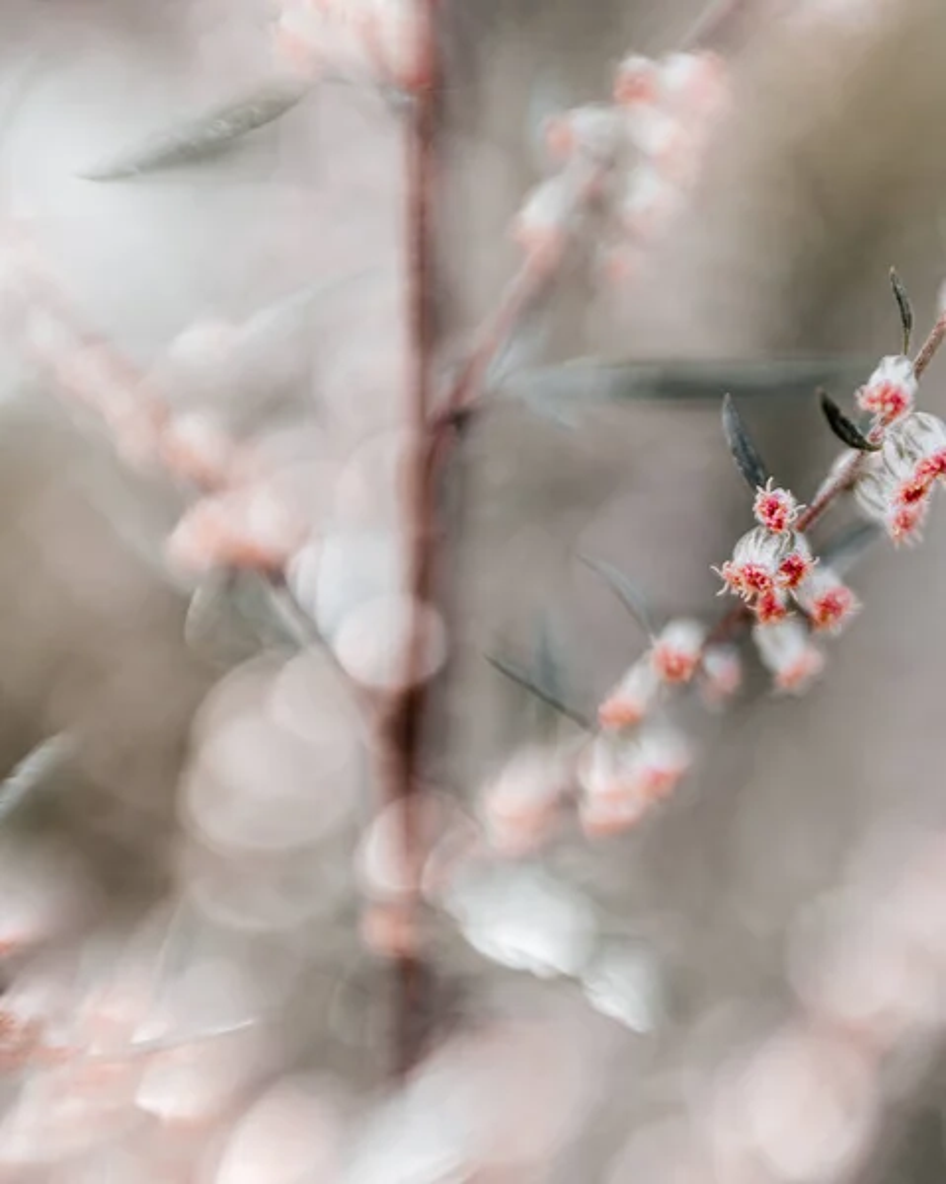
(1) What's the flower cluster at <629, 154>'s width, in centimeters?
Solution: 1.0
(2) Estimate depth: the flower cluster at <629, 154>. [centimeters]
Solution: 14.4
